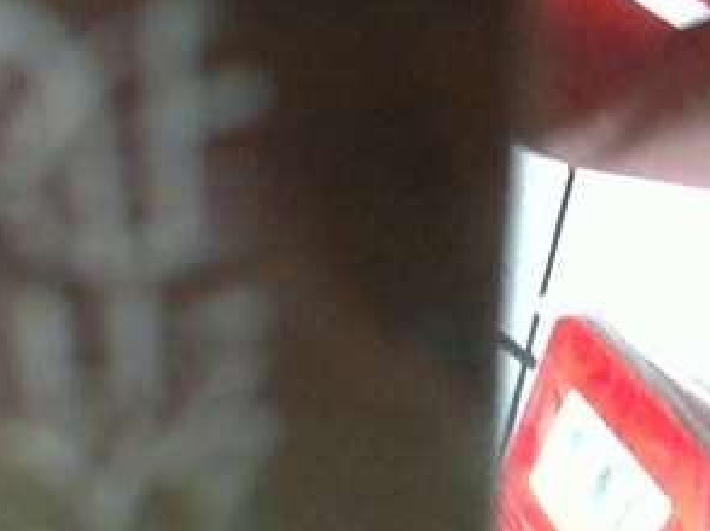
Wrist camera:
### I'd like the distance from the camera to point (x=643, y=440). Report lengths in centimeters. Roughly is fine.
20 cm

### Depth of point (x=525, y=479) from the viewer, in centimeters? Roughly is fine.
24 cm

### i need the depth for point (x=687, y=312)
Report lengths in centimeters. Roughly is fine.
21 cm

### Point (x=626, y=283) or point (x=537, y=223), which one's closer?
Point (x=626, y=283)

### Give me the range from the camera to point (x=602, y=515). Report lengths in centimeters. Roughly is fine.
21 cm

